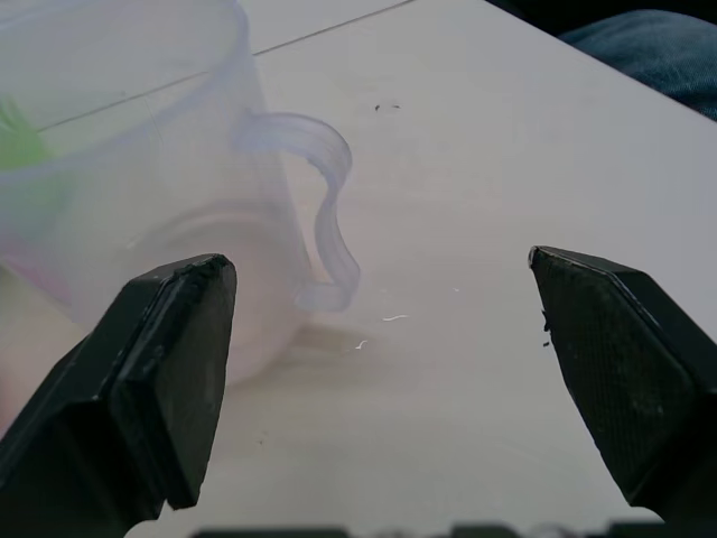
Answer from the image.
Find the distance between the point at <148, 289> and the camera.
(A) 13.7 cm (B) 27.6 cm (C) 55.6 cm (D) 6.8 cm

(D)

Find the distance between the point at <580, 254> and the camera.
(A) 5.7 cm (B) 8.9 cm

(B)

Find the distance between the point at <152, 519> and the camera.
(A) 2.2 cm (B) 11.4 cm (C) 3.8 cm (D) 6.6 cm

(D)

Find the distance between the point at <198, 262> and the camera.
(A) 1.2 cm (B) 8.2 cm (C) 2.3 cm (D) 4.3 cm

(B)

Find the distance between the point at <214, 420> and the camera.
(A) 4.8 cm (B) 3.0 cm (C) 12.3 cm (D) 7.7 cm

(D)

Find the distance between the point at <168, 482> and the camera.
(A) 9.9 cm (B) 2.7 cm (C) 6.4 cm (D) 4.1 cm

(C)

